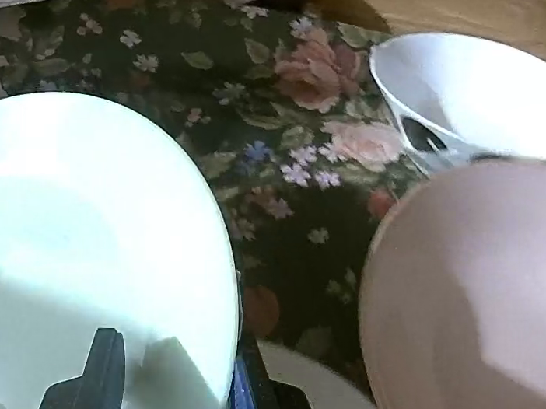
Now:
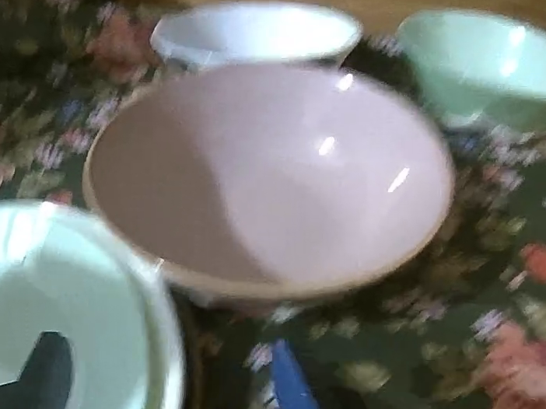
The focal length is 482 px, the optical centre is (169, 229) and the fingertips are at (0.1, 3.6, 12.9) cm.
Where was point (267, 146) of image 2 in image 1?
[517, 266]
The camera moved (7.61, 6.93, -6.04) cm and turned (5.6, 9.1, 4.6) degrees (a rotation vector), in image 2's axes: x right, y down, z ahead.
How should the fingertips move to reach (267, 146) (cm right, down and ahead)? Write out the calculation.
In image 1: (517, 266)
Lens distortion: too large to triangulate
Depth ≈ 25.6 cm
Right of the camera = (x − centre x) × depth ÷ focal length = (267 − 169) × 25.6 ÷ 482 = 5.2 cm
Down from the camera = (y − centre y) × depth ÷ focal length = (146 − 229) × 25.6 ÷ 482 = -4.4 cm
Offset = (right, down, depth) − fingertips = (5.2, -4.4, 25.6) − (0.1, 3.6, 12.9) = (5.1, -8.0, 12.7) cm
Between the fingers? no
